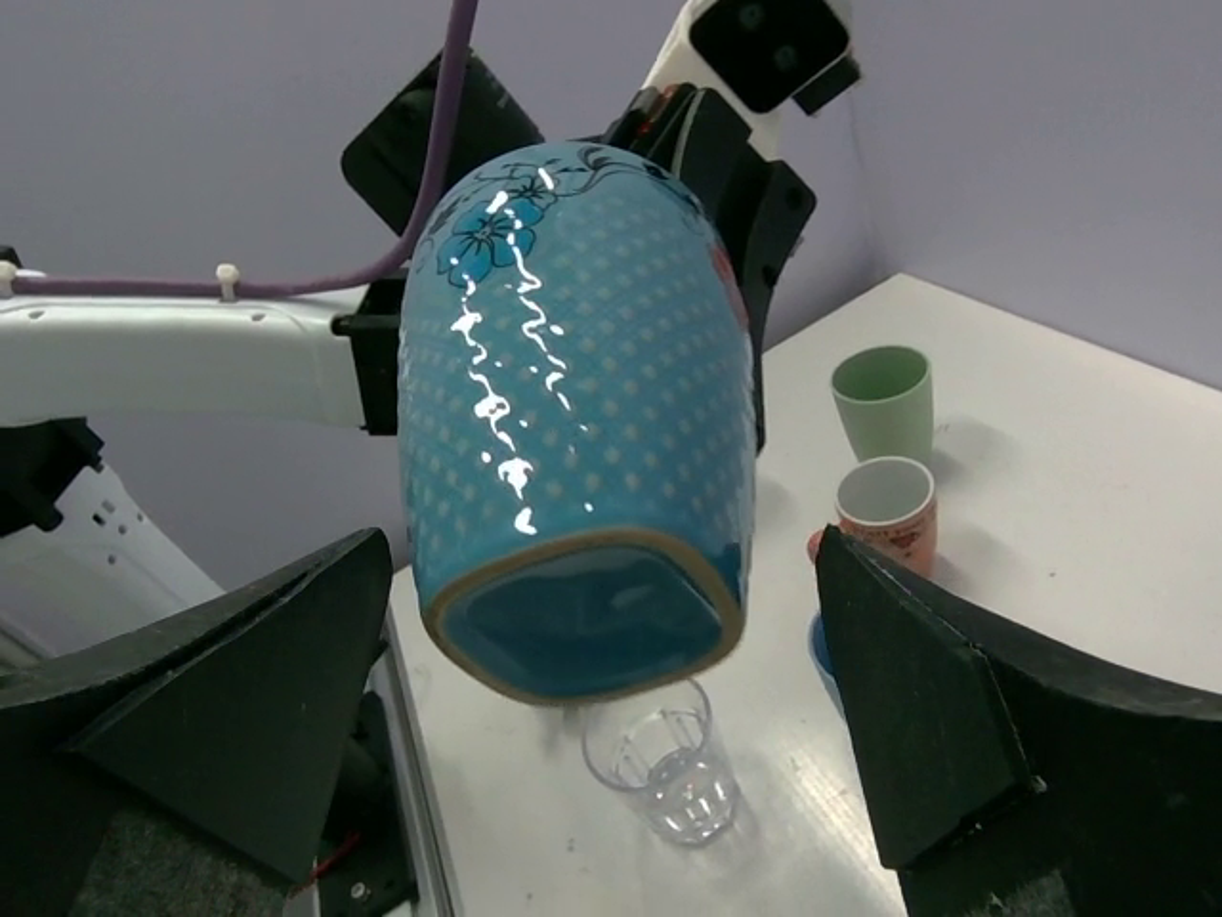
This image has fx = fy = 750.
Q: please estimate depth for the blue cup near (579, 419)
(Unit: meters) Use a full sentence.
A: The blue cup near (579, 419) appears at a camera distance of 0.121m.
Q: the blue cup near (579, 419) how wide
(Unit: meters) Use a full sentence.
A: For the blue cup near (579, 419), the width is 0.067m.
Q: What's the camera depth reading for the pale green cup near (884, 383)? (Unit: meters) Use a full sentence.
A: From the lens, the pale green cup near (884, 383) is about 0.639m away.
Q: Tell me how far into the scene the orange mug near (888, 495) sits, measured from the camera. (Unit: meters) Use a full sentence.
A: The camera is separated from the orange mug near (888, 495) by 0.549m.
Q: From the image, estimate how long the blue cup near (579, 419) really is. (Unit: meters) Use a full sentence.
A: Judging from the image, the blue cup near (579, 419) is about 0.119m long.
